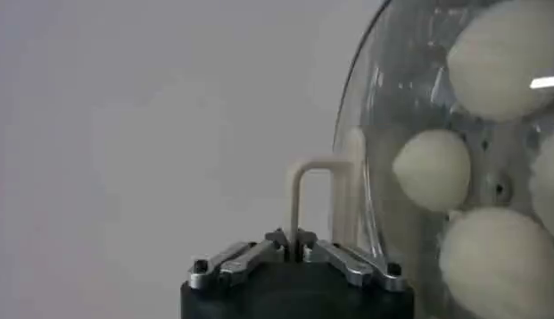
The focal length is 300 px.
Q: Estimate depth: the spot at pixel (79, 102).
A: Around 485 millimeters.
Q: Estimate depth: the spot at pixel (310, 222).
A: Around 543 millimeters.
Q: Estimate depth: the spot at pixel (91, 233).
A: Around 533 millimeters.
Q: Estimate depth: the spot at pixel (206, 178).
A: Around 528 millimeters.
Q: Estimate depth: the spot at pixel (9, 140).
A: Around 501 millimeters.
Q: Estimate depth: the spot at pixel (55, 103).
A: Around 484 millimeters.
